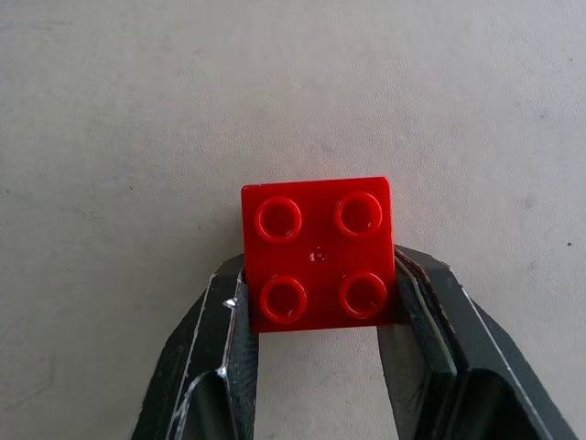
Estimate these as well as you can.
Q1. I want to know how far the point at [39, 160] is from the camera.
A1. Around 0.109 m.

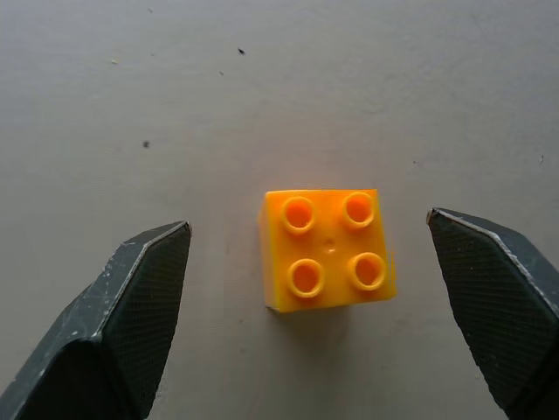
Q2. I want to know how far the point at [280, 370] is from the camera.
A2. Around 0.110 m.

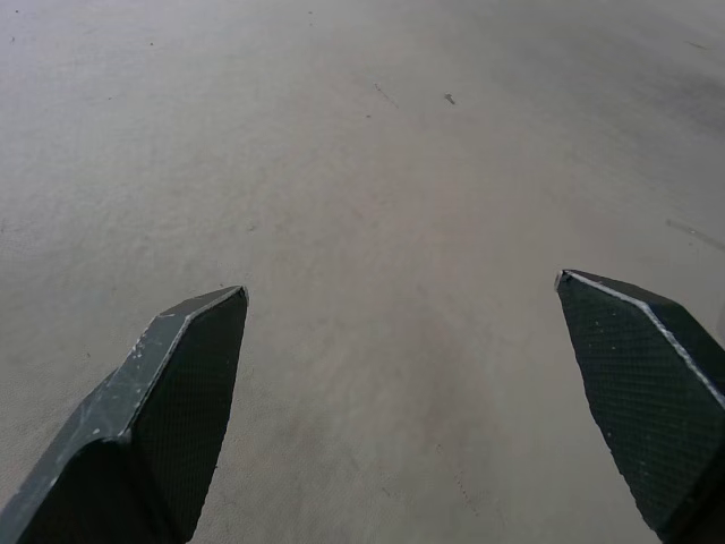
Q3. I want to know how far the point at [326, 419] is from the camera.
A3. Around 0.119 m.

